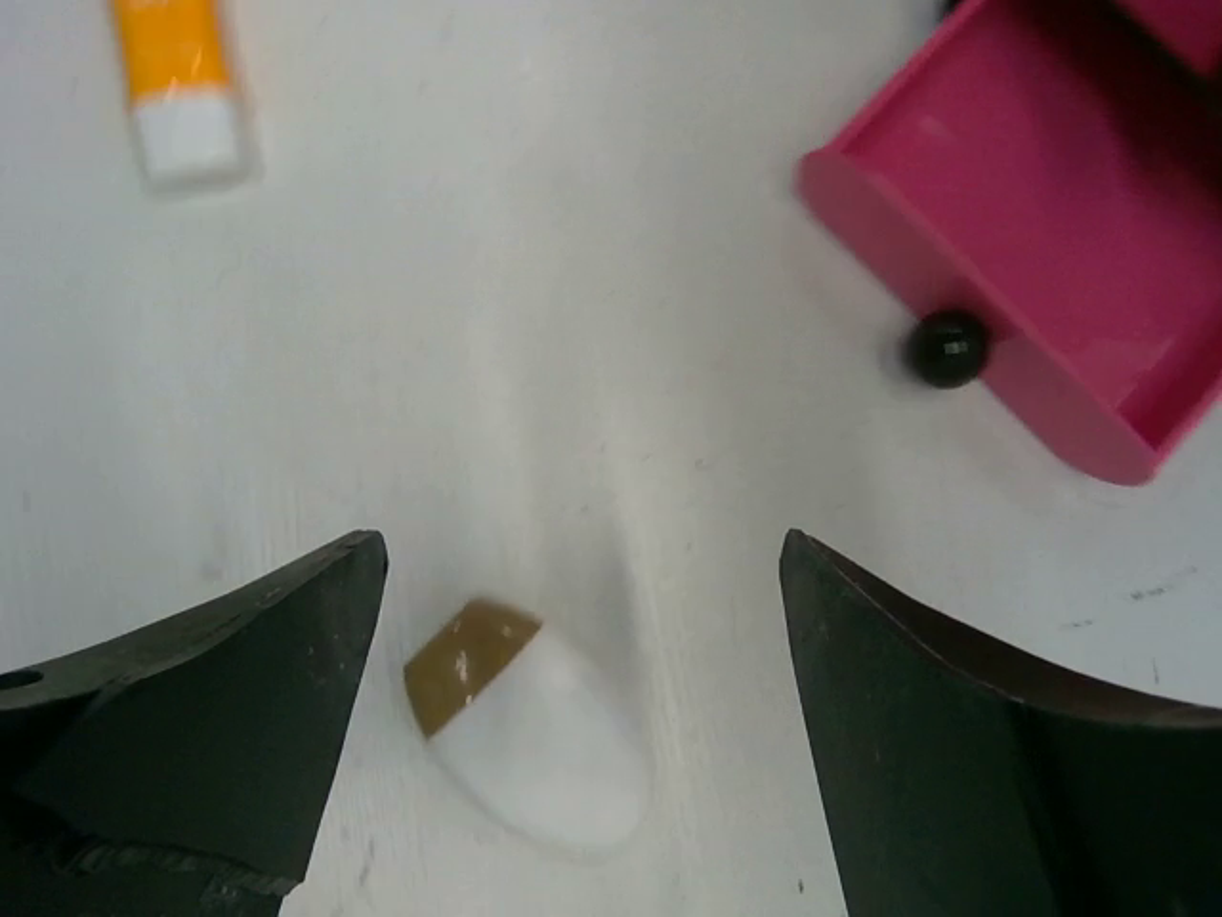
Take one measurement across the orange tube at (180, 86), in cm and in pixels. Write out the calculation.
Real span ≈ 3.7 cm
Edge pixels: (126, 97), (235, 77)
Span in the image = √((235 - 126)² + (97 - 77)²) = 111 px
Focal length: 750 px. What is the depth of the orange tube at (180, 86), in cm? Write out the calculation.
Distance from the camera = focal length × real span / span in the image = 750 × 3.7 / 111 = 25.0 cm
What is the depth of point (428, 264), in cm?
28.1
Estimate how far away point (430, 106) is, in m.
0.285
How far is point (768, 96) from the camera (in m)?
0.305
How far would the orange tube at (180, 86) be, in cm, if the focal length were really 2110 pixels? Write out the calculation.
Distance from the camera = focal length × real span / span in the image = 2110 × 3.7 / 111 = 70.3 cm
